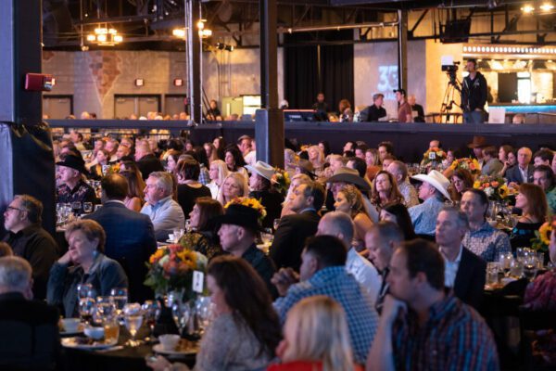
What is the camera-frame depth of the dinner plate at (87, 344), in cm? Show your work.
Opposite edges: (61, 340), (121, 348)
Actual size parallel to the image plane ≈ 31.3 cm
Size in pixels = √((121 - 61)² + (348 - 340)²) = 61 px
Focal length ≈ 1080 px
Distance = focal length × actual size / size in pixels = 1080 × 31.3 / 61 = 554.2 cm
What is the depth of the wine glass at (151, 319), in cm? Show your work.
Opposite edges: (149, 300), (155, 334)
Actual size parallel to the image plane ≈ 18.7 cm
Size in pixels = √((155 - 149)² + (334 - 300)²) = 35 px
Distance = focal length × actual size / size in pixels = 1080 × 18.7 / 35 = 577.0 cm
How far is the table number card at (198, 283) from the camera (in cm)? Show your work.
Opposite edges: (198, 270), (197, 293)
Actual size parallel to the image plane ≈ 11.7 cm
Size in pixels = √((198 - 197)² + (293 - 270)²) = 23 px
Distance = focal length × actual size / size in pixels = 1080 × 11.7 / 23 = 549.4 cm
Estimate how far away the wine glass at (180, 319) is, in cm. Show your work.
Opposite edges: (181, 301), (179, 333)
Actual size parallel to the image plane ≈ 16.7 cm
Size in pixels = √((181 - 179)² + (333 - 301)²) = 32 px
Distance = focal length × actual size / size in pixels = 1080 × 16.7 / 32 = 563.6 cm
